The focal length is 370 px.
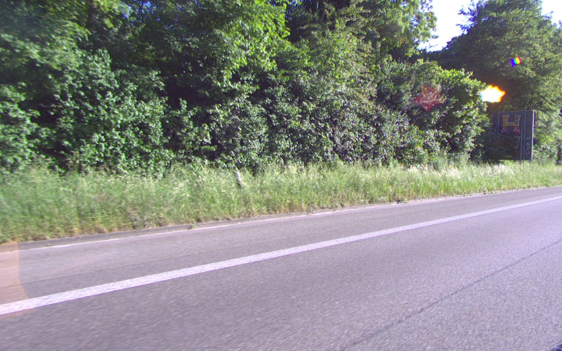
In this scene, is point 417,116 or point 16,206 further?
point 417,116

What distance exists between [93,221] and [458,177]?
1745 cm

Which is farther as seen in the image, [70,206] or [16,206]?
[70,206]

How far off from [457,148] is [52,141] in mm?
26660

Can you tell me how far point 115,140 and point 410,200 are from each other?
434 inches

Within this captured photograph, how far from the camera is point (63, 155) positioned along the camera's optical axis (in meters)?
10.2

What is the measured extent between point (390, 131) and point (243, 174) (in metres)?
11.2

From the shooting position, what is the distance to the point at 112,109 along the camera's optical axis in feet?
34.2

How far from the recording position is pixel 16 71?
369 inches

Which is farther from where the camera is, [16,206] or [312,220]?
[312,220]

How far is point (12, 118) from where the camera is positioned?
30.7 ft

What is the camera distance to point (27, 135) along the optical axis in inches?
380

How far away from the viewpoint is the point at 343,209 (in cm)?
1221

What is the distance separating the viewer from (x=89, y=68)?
9997 millimetres

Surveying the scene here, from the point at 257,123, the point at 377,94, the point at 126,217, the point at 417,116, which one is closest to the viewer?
the point at 126,217

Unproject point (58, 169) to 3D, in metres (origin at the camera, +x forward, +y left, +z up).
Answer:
(9.92, 6.04, 0.16)

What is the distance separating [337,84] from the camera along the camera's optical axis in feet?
54.5

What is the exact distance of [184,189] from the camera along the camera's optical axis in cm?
904

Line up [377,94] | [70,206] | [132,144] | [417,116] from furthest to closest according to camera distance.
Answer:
[417,116] > [377,94] > [132,144] > [70,206]

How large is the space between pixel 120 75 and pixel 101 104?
3.77ft

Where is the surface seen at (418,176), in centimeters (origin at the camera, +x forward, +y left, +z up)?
(1655, -597, -3)

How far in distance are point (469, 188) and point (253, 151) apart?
11.8 m

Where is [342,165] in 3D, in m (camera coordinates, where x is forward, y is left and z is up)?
(17.14, -2.80, 0.45)
